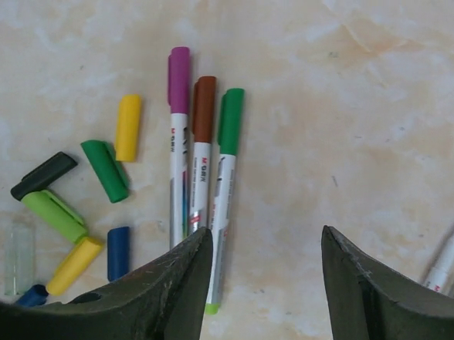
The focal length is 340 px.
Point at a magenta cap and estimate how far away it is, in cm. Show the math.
Position in the image: (179, 55)
Edges: (179, 47), (179, 112)
Size in pixels = 112 - 47 = 65 px
Physical size ≈ 4.1 cm
Depth = focal length · physical size / size in pixels = 340 · 4.1 / 65 = 21.4 cm
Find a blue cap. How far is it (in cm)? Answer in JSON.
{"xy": [118, 234], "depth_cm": 20.4}
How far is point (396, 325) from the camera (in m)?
0.061
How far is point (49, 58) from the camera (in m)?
0.215
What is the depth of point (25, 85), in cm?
21.4
